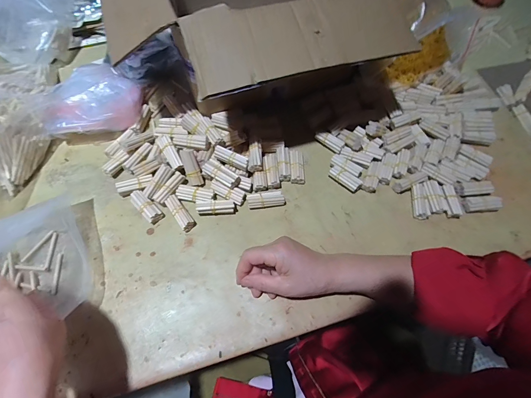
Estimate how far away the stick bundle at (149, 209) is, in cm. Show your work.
Endpoints: (133, 191), (159, 220)
Physical span ≈ 5.8 cm
Span in pixels = √((159 − 133)² + (220 − 191)²) = 39 px
Focal length ≈ 290 px
Depth = focal length × physical span / span in pixels = 290 × 5.8 / 39 = 43.1 cm
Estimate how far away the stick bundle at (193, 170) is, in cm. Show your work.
Endpoints: (186, 149), (197, 186)
Physical span ≈ 5.9 cm
Span in pixels = √((197 − 186)² + (186 − 149)²) = 39 px
Depth = focal length × physical span / span in pixels = 290 × 5.9 / 39 = 43.9 cm
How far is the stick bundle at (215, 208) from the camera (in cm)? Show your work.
Endpoints: (195, 208), (236, 206)
Physical span ≈ 6.0 cm
Span in pixels = √((236 − 195)² + (208 − 206)²) = 41 px
Depth = focal length × physical span / span in pixels = 290 × 6.0 / 41 = 42.4 cm
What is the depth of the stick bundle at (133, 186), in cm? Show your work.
Endpoints: (116, 188), (152, 178)
Physical span ≈ 5.9 cm
Span in pixels = √((152 − 116)² + (188 − 178)²) = 37 px
Depth = focal length × physical span / span in pixels = 290 × 5.9 / 37 = 46.2 cm
